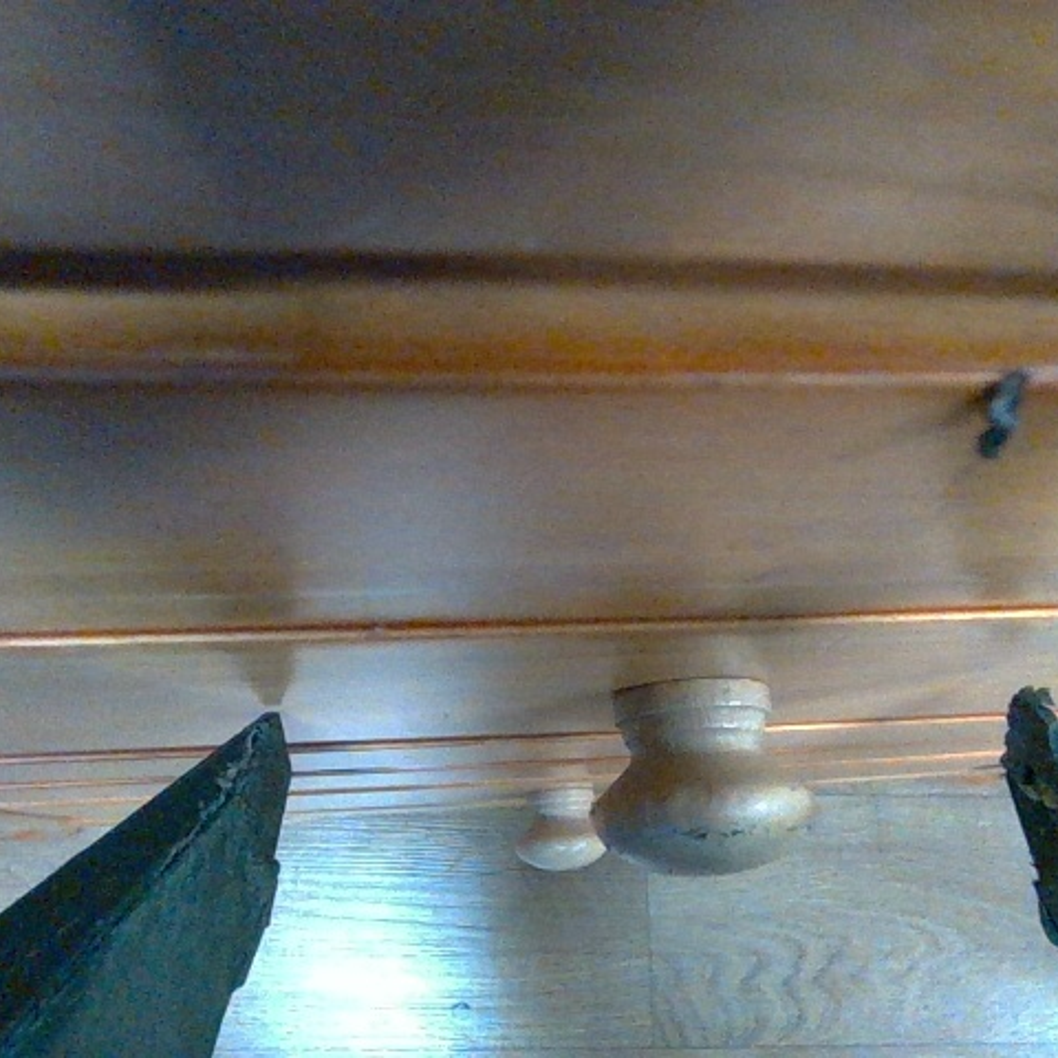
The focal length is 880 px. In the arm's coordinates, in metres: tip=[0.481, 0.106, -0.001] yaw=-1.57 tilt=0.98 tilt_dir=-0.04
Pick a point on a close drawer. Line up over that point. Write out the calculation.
Close drawer: pixel (519, 508)
Going straight down, the gripper lands at: (630, 736)
Gap right in the picture ≈ -0.015 m
Gap up in the picture ≈ 0.004 m
Picture right, in the arm's axes = (cos(yaw), sin(yaw)) = (cos(-1.57), sin(-1.57)) = (0.001, -1.000)
Picture up, in the arm's axes = (-sin(yaw), cos(yaw)) = (1.000, 0.001)
Move = gap right × picture right + gap up × picture up = -0.015 × (0.001, -1.000) + 0.004 × (1.000, 0.001) = (0.004, 0.015) m
Target = tip + move = (0.481, 0.106) + (0.004, 0.015) = (0.485, 0.121) m
Length of the move = √(0.004² + 0.015²) = 0.016 m
Lined up before the move (within 0.02 m)? 0.016 < 0.02, so yes
